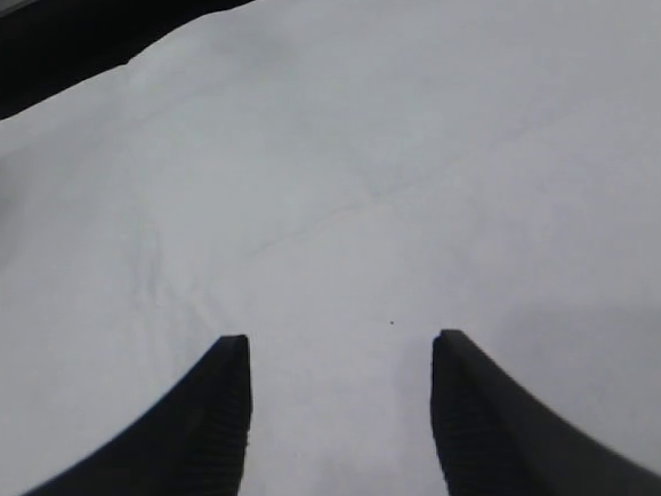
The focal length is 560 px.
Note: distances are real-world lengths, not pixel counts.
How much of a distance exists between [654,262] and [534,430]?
16.4cm

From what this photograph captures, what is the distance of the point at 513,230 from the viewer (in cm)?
23.8

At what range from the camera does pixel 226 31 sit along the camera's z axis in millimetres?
385

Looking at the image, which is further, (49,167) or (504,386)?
(49,167)

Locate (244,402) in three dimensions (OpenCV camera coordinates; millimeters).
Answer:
(-17, 31, 115)

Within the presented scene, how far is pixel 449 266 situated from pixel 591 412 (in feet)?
0.250

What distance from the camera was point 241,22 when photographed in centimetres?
38.5

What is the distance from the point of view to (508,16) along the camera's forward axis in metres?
0.319

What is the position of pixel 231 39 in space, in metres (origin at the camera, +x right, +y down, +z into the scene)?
(-0.069, -0.144, 0.380)

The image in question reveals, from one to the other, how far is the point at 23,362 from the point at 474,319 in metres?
0.214

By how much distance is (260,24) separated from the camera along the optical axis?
37.8 centimetres

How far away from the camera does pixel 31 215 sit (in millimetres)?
340

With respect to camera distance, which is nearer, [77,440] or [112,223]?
[77,440]

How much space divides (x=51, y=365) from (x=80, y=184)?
12.2 centimetres

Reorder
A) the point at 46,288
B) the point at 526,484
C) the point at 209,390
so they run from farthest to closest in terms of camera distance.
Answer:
the point at 46,288 > the point at 209,390 > the point at 526,484

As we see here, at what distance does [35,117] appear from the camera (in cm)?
40.1

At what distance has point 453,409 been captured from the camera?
10.5 cm

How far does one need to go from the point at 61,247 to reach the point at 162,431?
26.9 centimetres

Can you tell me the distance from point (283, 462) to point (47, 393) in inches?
4.86

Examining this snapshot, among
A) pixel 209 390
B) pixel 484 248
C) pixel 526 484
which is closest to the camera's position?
pixel 526 484

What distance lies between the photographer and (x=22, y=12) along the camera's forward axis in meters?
0.403

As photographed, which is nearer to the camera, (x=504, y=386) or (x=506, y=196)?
(x=504, y=386)

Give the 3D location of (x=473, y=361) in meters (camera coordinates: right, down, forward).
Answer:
(0.026, 0.020, 0.102)
